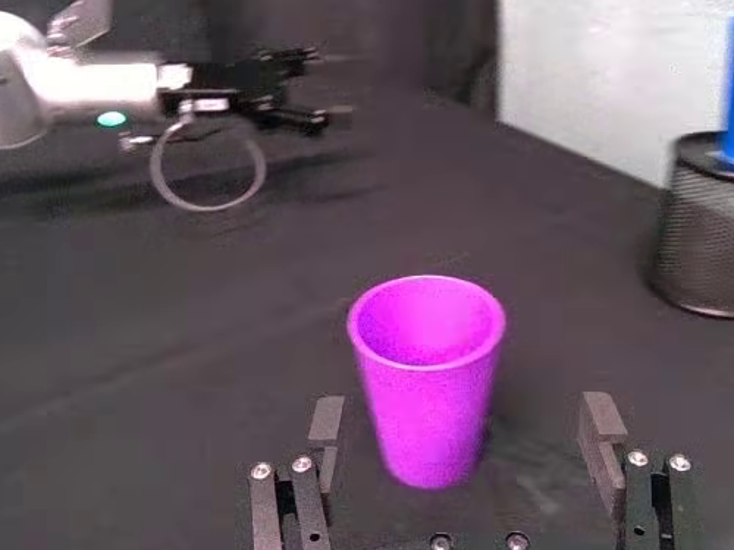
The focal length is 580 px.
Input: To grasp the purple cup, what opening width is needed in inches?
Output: 2 inches
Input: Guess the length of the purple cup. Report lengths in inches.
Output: 4 inches
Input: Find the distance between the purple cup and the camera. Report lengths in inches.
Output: 8 inches
